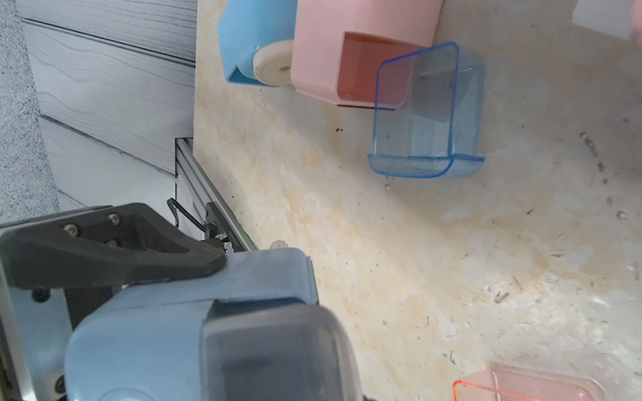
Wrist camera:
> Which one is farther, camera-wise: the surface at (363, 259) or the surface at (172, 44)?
The surface at (172, 44).
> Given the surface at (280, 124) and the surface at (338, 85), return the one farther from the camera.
The surface at (280, 124).
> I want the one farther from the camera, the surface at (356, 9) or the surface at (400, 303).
The surface at (400, 303).
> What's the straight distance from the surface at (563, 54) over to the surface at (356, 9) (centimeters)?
8.7 centimetres.
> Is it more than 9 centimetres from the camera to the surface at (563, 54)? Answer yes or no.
Yes.
